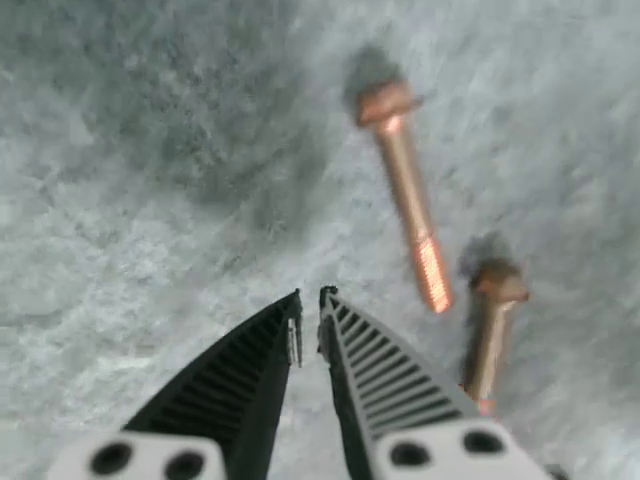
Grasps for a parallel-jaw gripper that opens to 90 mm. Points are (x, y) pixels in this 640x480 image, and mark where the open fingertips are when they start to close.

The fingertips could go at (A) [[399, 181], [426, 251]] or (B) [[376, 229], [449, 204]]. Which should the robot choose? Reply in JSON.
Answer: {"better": "B", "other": "too_narrow"}

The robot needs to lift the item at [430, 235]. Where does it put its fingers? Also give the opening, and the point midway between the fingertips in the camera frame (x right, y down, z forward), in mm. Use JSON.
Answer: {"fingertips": [[366, 222], [454, 189]], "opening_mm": 31, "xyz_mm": [29, -11, 146]}

